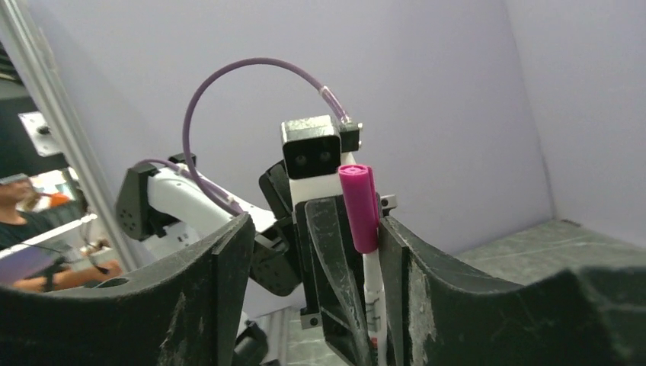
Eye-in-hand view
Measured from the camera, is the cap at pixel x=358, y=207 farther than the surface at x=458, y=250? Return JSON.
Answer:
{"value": false}
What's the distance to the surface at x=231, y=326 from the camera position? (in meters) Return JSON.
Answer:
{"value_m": 0.110}
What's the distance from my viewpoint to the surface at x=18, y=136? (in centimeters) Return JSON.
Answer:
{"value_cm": 85.9}
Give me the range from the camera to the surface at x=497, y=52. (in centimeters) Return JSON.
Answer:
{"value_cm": 78.5}
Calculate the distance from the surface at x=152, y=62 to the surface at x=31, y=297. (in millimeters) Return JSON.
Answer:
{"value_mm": 826}
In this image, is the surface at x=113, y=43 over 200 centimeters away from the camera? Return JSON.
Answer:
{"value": false}
